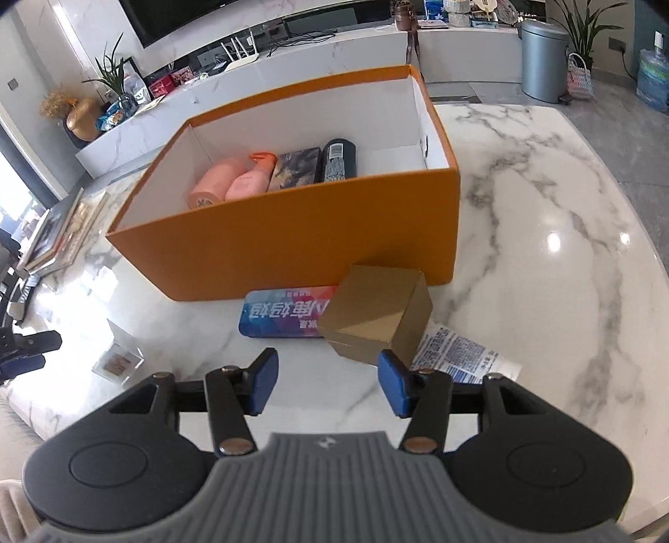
Input: From the camera, how far is the spot at pixel (362, 359)?
[A] 67 centimetres
[B] 22 centimetres
[C] 38 centimetres
Output: [B] 22 centimetres
Input: Which is farther out, the spot at pixel (386, 43) or the spot at pixel (95, 148)?
[A] the spot at pixel (95, 148)
[B] the spot at pixel (386, 43)
Output: [A] the spot at pixel (95, 148)
Input: Looking at this photo, what's the depth of the spot at pixel (95, 285)?
[A] 22 centimetres
[B] 40 centimetres
[C] 71 centimetres
Output: [B] 40 centimetres
Input: How do the spot at pixel (125, 154) and the spot at pixel (552, 188) compare, which is closer to the camera?
[A] the spot at pixel (125, 154)
[B] the spot at pixel (552, 188)
Output: [B] the spot at pixel (552, 188)
Input: Could you estimate how far the spot at pixel (534, 63) is from the camera?
[A] 37 centimetres
[B] 94 centimetres
[C] 59 centimetres
Output: [B] 94 centimetres
Input: What's the length of the vector from the spot at pixel (552, 188) to the spot at pixel (125, 154)?
[A] 160 centimetres
[B] 244 centimetres
Output: [B] 244 centimetres
Input: Based on this photo, what's the distance between the spot at pixel (534, 63) and the spot at pixel (95, 148)?
[A] 282 centimetres
[B] 544 centimetres
[C] 76 centimetres
[D] 146 centimetres
Output: [A] 282 centimetres
